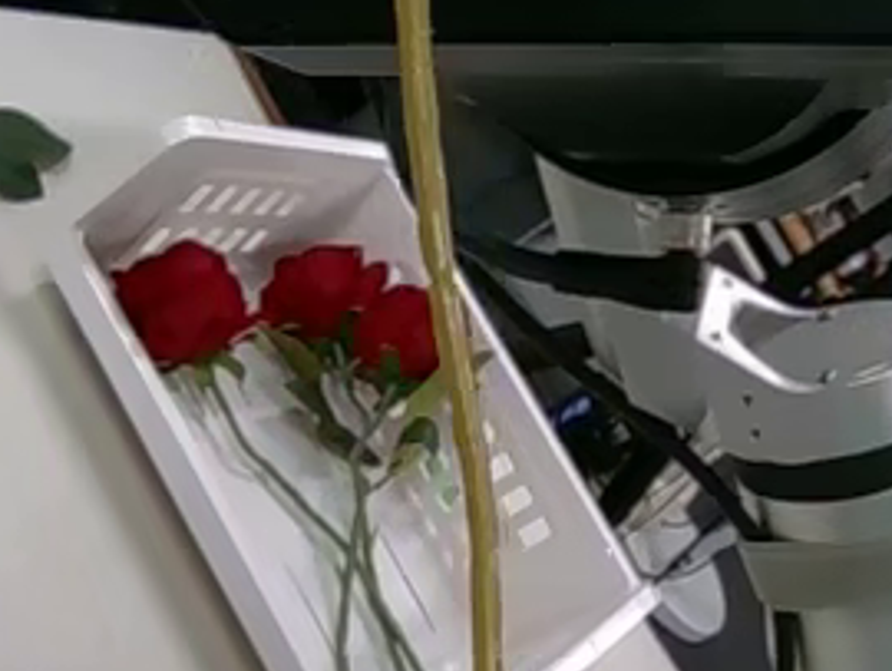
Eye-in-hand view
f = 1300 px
What gripper opening do I need for the red rose at pixel (189, 299)? A rough figure will do. Write numbers in words.
=> Six centimetres.
How far from the camera would you say the red rose at pixel (189, 299) is? A rough figure will do. Write numbers in words.
=> Seventy-one centimetres.
